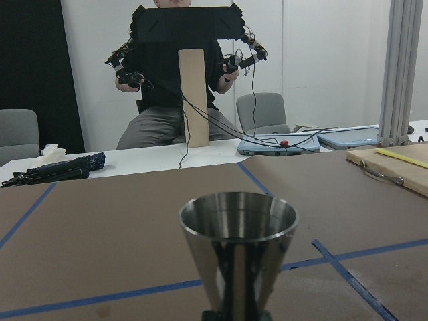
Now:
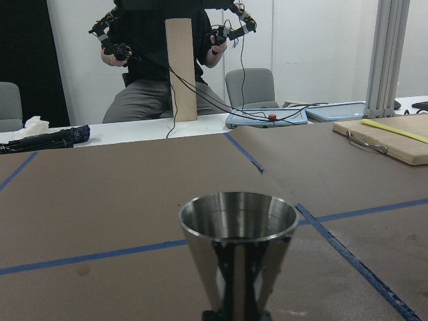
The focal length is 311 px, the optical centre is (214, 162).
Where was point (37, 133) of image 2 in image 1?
[54, 161]
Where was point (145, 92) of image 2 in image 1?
[158, 118]
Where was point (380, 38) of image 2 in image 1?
[391, 68]
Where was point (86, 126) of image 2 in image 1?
[101, 153]
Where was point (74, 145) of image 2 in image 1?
[90, 173]
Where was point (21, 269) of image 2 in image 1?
[42, 309]
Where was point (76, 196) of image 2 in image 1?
[94, 231]
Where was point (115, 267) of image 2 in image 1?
[135, 309]
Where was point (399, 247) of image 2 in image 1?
[421, 289]
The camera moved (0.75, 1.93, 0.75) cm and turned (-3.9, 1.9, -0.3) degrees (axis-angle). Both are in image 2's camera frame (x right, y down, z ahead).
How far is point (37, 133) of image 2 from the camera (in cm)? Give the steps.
In image 1: (54, 161)
Lens distortion: small
Without the rotation = (54, 161) rotated by (3.9, -1.9, 0.3) degrees = (40, 139)
Shift in y = 139 - 133 = 6 px, too small to triangulate
Depth: about 107.8 cm
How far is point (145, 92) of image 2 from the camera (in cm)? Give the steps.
In image 1: (158, 118)
Lens distortion: small
Without the rotation = (158, 118) rotated by (3.9, -1.9, 0.3) degrees = (147, 95)
Shift in y = 95 - 92 = 3 px, too small to triangulate
Depth: about 152.1 cm
